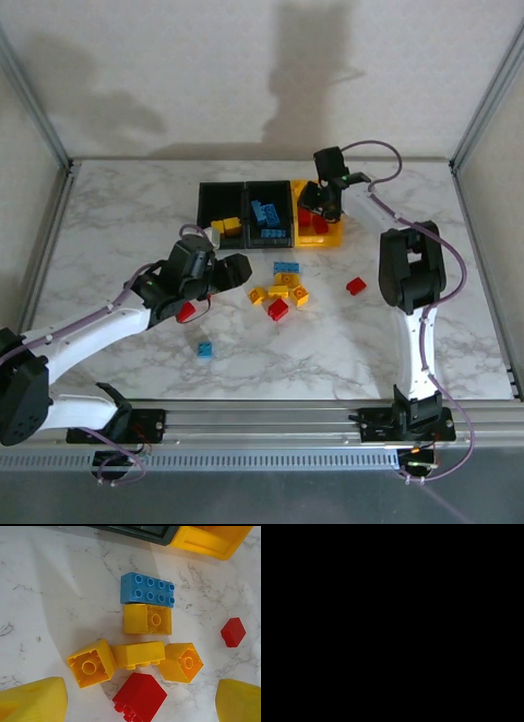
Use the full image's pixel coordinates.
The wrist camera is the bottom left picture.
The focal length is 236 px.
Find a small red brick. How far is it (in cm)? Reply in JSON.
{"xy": [233, 631], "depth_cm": 35.8}
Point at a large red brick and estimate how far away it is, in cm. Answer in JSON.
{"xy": [140, 698], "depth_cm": 22.4}
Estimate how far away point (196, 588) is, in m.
0.342
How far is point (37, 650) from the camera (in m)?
0.204
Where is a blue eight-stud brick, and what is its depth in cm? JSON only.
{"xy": [147, 589], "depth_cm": 26.1}
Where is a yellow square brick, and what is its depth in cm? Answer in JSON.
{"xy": [147, 620], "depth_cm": 25.9}
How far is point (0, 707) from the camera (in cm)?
7.2
